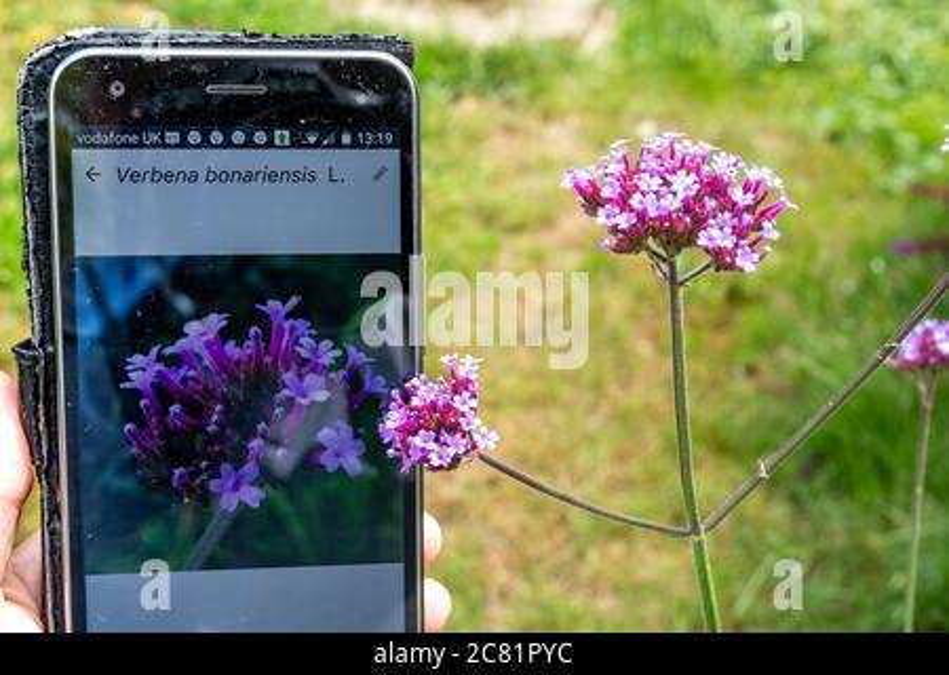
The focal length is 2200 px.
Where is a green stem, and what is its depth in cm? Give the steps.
Pixel: (686, 450)
Endpoints: (669, 256), (711, 631)
Apparent size = √((711 − 669)² + (631 − 256)²) = 377 px
True size ≈ 7.5 cm
Depth = focal length × true size / apparent size = 2200 × 7.5 / 377 = 43.8 cm
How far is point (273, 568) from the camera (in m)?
0.473
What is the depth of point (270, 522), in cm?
46.9
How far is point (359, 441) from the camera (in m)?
0.468
